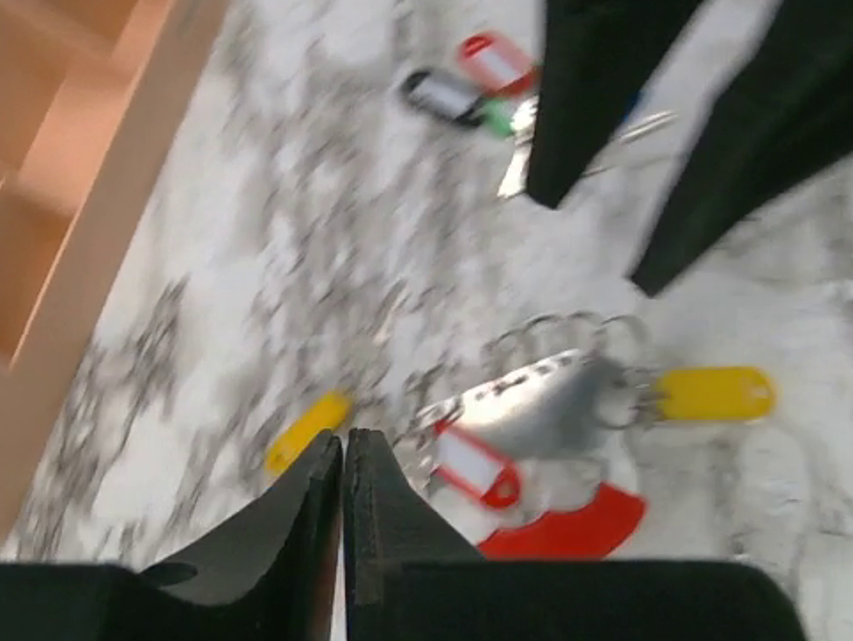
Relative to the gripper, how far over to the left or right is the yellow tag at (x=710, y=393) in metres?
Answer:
0.145 metres right
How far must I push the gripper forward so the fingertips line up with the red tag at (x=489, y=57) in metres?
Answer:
around 0.259 metres
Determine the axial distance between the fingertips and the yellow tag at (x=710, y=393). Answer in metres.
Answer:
around 0.089 metres
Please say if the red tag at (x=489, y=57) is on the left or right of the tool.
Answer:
right
